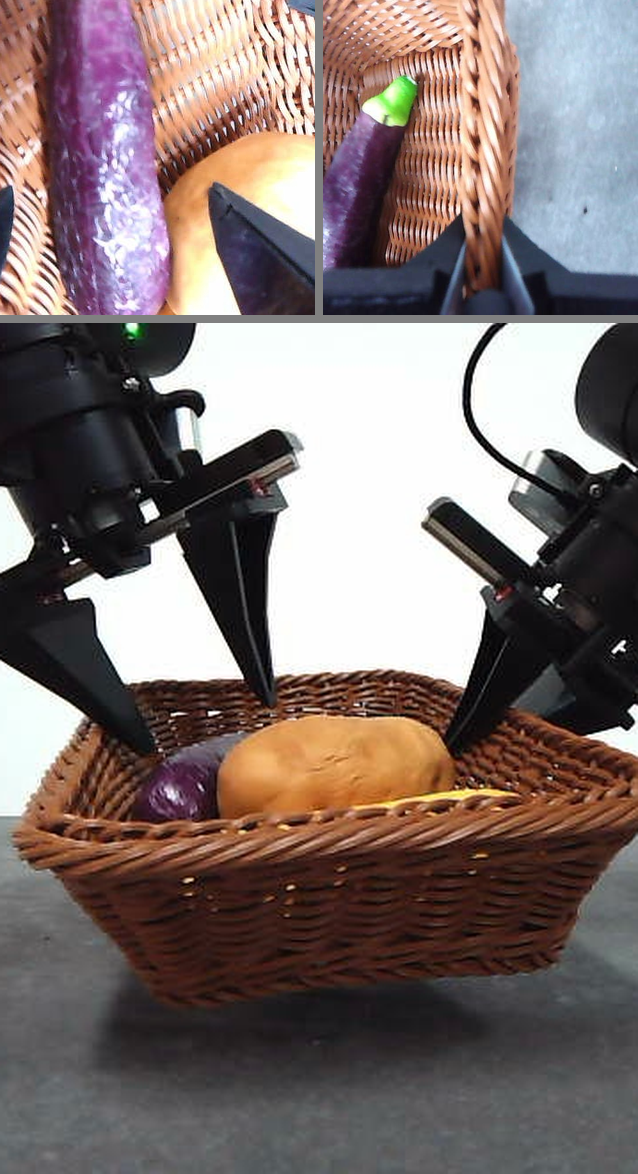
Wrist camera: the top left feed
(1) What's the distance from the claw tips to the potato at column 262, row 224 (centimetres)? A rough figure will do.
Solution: Close to 5 cm.
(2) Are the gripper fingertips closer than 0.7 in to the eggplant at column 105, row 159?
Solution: no
